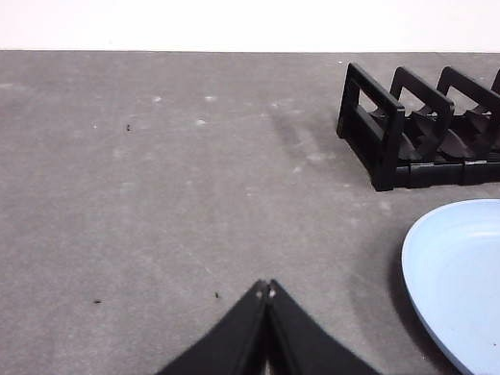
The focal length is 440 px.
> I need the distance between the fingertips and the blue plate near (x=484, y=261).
Roughly 9.4 in.
